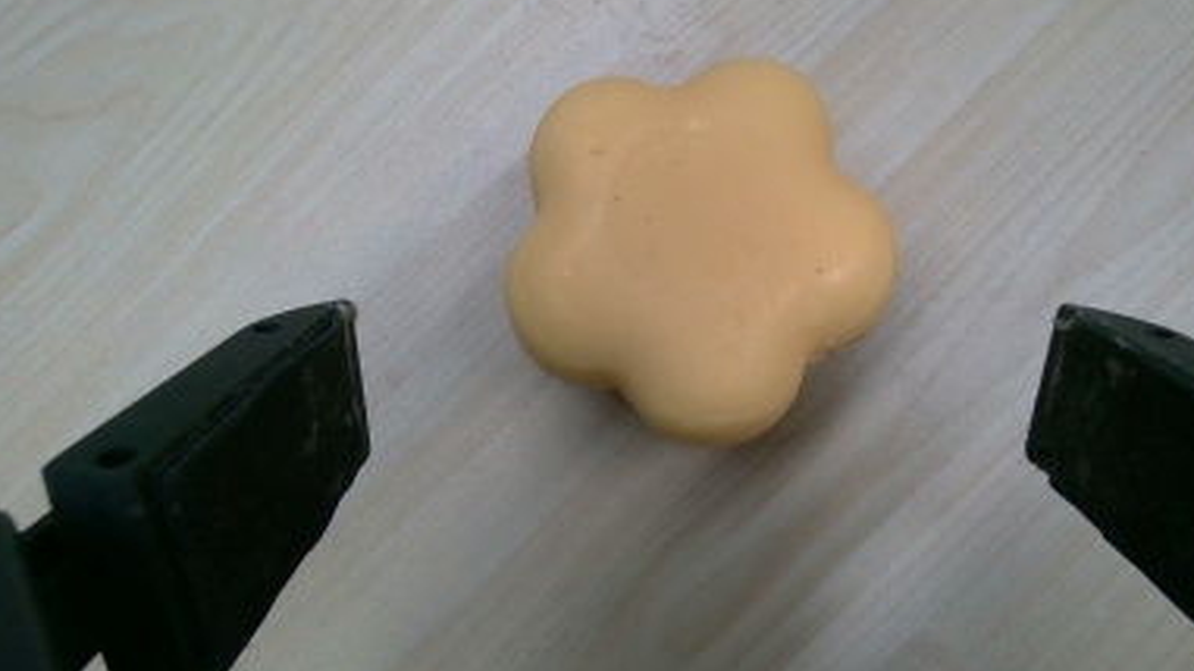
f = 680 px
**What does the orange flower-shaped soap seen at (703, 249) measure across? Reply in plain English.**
My estimate is 6.2 centimeters.

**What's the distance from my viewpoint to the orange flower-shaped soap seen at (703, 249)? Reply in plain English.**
It's about 10.3 centimeters away.

